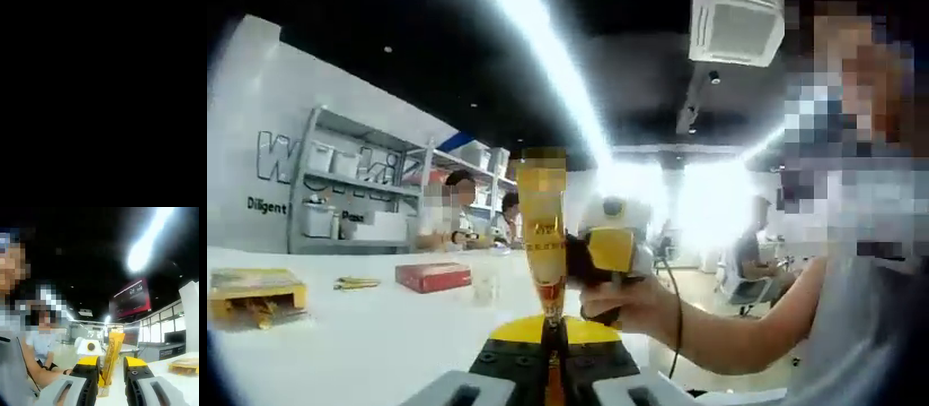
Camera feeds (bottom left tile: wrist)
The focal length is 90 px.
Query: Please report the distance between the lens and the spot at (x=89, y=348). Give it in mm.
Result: 236 mm.
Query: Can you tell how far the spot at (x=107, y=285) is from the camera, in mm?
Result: 2739 mm.
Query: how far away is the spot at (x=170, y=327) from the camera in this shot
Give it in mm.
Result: 2939 mm.
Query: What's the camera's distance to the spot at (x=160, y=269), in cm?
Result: 188.2 cm.
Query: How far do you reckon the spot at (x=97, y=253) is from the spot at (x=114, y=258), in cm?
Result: 41.1 cm.
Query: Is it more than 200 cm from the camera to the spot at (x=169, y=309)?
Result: Yes.
